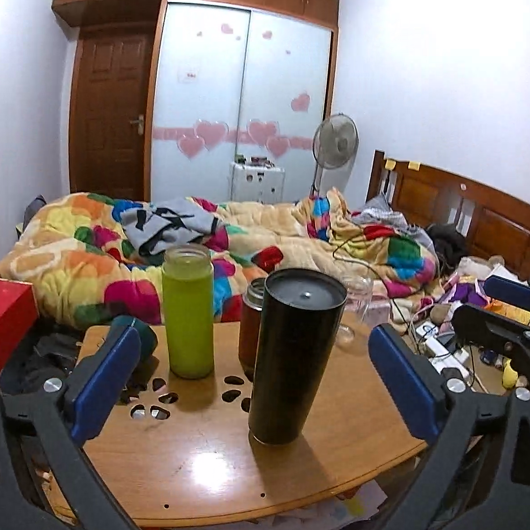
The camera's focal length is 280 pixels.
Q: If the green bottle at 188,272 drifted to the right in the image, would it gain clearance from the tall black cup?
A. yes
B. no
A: B.
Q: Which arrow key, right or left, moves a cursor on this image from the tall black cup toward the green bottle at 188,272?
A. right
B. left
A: B.
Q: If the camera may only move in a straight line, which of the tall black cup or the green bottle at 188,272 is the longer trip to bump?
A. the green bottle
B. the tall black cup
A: A.
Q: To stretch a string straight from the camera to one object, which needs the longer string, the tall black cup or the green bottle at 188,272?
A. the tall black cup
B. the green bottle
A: B.
